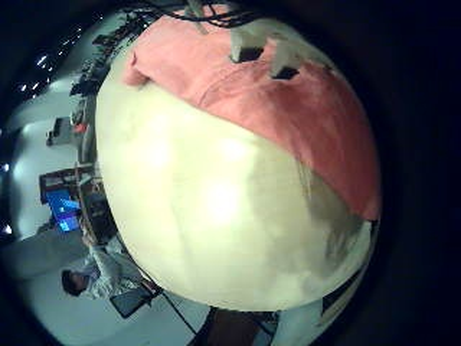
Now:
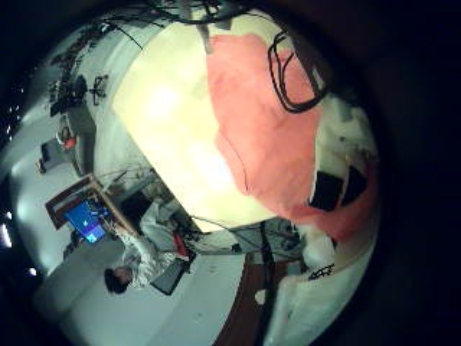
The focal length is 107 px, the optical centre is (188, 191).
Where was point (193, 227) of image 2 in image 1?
hidden
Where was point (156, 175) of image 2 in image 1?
hidden
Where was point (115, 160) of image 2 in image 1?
hidden
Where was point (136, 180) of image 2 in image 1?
hidden
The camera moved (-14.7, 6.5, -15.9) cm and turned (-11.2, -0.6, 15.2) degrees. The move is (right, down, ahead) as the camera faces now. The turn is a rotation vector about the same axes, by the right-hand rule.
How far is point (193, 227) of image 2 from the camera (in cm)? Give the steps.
In image 1: hidden, so can't triangulate
Depth by eye ≈ 176.9 cm
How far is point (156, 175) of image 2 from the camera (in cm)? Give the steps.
In image 1: hidden, so can't triangulate
Depth by eye ≈ 129.6 cm
